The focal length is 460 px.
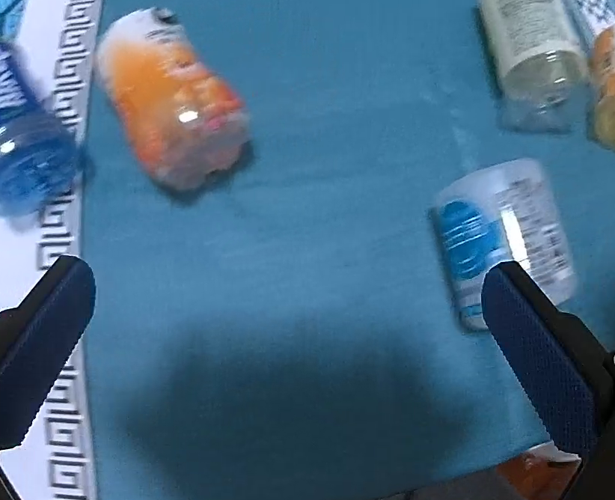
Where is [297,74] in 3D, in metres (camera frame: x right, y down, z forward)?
(-0.006, -0.108, 0.270)

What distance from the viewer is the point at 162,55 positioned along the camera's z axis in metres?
0.202

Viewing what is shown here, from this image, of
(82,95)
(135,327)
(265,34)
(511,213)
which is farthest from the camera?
(265,34)

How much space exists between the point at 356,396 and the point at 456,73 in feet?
0.700

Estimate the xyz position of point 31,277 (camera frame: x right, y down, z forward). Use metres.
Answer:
(-0.151, 0.024, 0.225)

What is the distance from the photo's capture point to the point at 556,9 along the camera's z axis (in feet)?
0.765

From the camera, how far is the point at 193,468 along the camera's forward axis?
0.217m

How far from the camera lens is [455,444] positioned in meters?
0.233

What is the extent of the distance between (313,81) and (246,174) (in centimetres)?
7.4

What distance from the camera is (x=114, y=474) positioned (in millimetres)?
210

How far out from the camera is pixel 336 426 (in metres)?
0.230

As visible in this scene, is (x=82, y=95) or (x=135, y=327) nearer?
(x=135, y=327)

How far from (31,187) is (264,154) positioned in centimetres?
13.2

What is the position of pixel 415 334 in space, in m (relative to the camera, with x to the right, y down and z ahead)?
(0.058, 0.048, 0.245)

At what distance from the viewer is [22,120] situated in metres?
0.185

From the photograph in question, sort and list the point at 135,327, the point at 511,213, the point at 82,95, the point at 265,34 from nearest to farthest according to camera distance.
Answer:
1. the point at 511,213
2. the point at 135,327
3. the point at 82,95
4. the point at 265,34

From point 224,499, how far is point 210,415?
0.048 metres

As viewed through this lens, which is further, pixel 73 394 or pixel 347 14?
pixel 347 14

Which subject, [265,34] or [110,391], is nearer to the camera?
[110,391]

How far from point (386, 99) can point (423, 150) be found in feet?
0.130

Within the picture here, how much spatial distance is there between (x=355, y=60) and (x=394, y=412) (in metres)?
0.214

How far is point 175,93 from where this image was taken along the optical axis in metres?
0.197

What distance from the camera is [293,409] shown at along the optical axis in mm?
230
